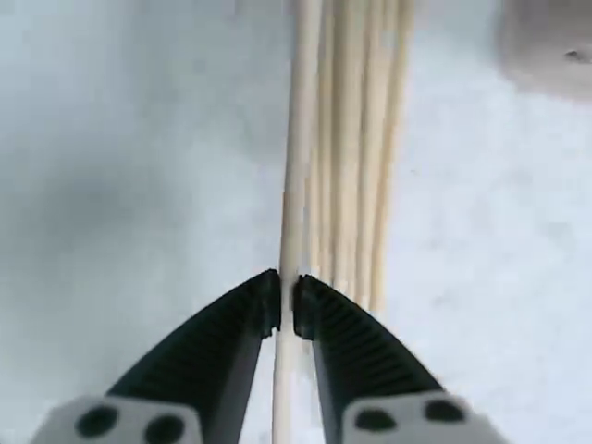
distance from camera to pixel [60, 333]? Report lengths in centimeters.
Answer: 18.1cm
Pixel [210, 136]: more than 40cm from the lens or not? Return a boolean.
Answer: false
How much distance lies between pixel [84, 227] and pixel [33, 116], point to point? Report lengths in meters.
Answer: 0.046m
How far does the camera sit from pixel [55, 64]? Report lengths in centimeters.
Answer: 15.3cm
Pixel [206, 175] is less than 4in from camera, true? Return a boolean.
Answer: false
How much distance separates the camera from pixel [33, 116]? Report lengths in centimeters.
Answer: 15.8cm
